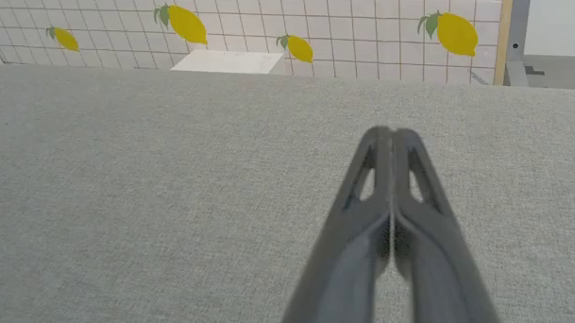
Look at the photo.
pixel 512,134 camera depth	33.1 centimetres
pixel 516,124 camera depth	34.1 centimetres
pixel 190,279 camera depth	27.6 centimetres
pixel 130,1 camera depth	106.0 centimetres
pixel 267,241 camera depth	28.6 centimetres
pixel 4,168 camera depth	38.9 centimetres
